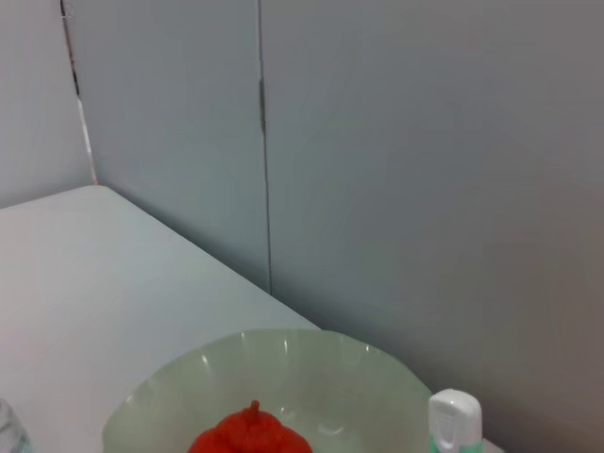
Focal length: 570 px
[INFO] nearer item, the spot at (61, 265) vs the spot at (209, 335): The spot at (209, 335).
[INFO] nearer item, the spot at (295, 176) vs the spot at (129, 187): The spot at (295, 176).
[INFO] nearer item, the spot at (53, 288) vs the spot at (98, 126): The spot at (53, 288).
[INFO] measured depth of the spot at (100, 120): 782 mm.
